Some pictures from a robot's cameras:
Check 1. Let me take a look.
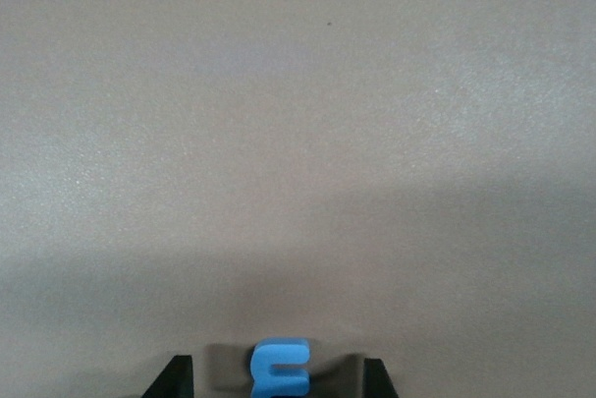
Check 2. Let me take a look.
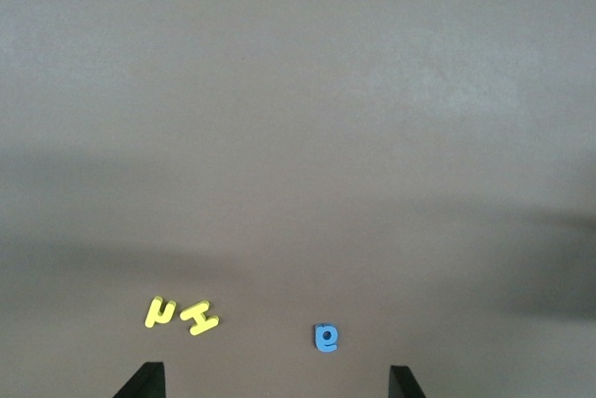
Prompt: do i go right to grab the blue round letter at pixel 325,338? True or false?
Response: True

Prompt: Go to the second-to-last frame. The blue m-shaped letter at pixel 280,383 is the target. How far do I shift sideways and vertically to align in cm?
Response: 0.2 cm to the right, 0.5 cm up

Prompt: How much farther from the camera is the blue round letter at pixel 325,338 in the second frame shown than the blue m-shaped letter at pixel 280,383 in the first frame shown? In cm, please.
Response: 26.8 cm

